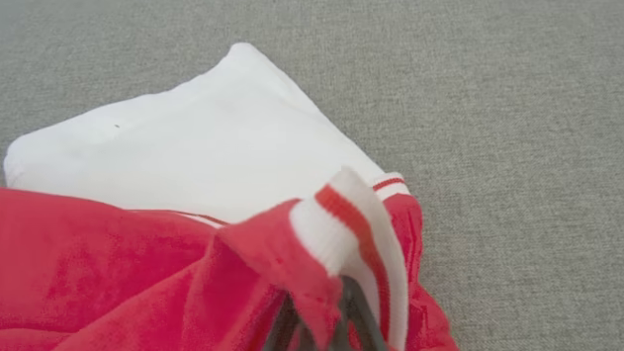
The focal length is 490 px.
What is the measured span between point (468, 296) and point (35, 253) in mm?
156

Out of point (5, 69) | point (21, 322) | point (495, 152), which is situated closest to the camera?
point (21, 322)

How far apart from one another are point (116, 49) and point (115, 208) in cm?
13.7

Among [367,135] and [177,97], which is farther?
[177,97]

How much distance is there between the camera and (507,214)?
182mm

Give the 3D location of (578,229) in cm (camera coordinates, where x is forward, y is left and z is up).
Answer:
(17.4, -9.9, -1.9)

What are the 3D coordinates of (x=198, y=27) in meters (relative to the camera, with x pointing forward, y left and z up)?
(0.294, 0.063, 0.080)

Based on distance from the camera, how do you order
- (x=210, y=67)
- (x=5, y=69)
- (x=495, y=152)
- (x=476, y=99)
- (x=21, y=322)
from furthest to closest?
1. (x=5, y=69)
2. (x=210, y=67)
3. (x=476, y=99)
4. (x=495, y=152)
5. (x=21, y=322)

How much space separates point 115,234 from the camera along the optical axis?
17.4 cm

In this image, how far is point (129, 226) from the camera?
0.175m

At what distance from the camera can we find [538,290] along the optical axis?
0.161 meters

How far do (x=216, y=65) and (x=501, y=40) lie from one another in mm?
141

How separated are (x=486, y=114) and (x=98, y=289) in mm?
172

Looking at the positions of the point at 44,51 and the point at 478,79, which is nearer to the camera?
the point at 478,79

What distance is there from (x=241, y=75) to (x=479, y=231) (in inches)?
5.32

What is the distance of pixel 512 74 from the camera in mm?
231

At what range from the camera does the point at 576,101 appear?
215 mm

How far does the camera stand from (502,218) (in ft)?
0.595

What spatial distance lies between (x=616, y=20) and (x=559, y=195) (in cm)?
12.2

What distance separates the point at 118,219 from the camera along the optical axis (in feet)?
0.583

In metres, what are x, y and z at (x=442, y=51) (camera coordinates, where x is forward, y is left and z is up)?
(0.248, -0.064, 0.059)

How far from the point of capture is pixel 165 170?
0.213m

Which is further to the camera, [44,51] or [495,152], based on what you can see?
[44,51]
